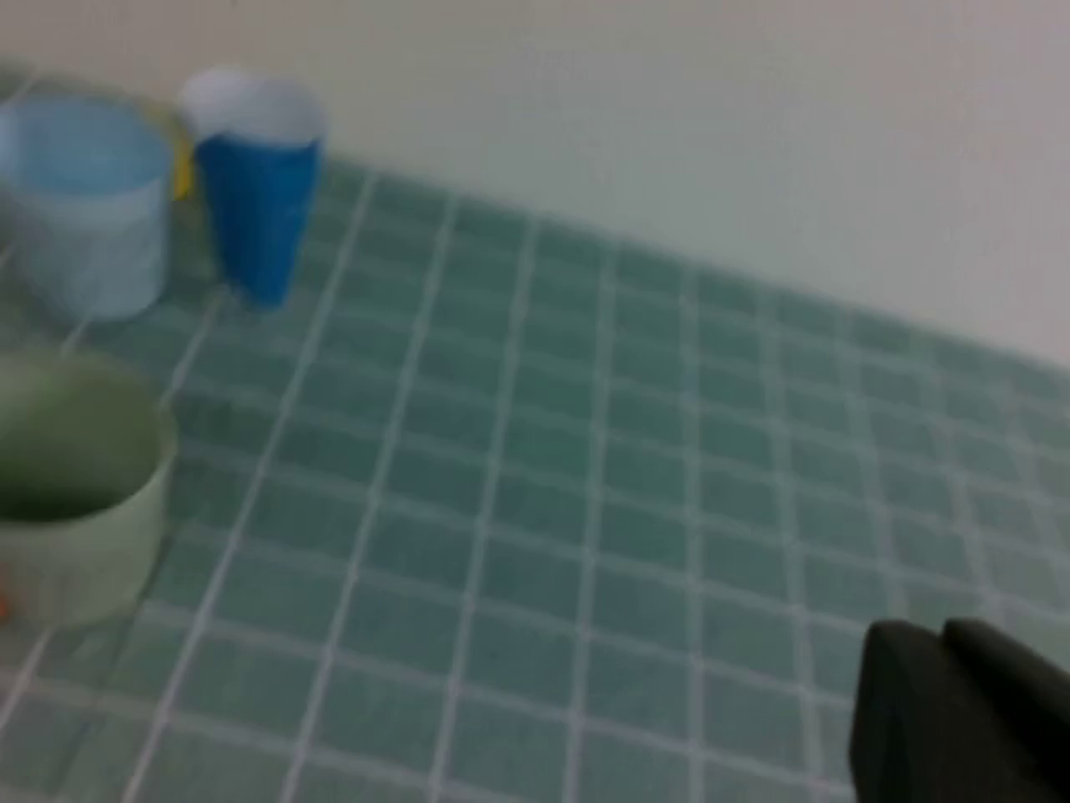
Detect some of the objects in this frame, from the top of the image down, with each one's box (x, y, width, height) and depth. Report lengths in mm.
blue paper cup: [181, 70, 145, 238]; 397 mm
light blue cup: [0, 97, 172, 224]; 456 mm

